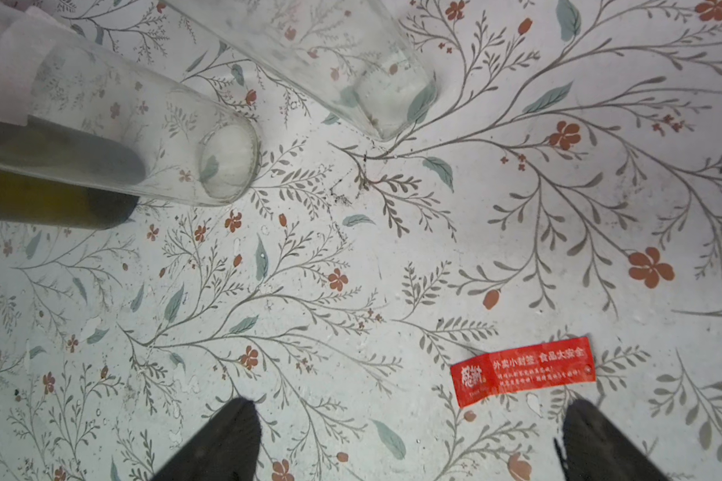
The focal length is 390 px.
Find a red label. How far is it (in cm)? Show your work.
Position in the image: (523, 370)
Endpoints: (454, 385), (593, 356)
Apparent size = √((593 - 454)² + (385 - 356)²) = 142 px
True size ≈ 7.3 cm
Distance from the camera = focal length × true size / apparent size = 390 × 7.3 / 142 = 20.0 cm
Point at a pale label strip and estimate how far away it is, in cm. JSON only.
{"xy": [5, 67], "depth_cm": 17.4}
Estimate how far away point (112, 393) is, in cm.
33.5
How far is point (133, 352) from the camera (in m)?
0.33
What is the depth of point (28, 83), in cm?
18.0
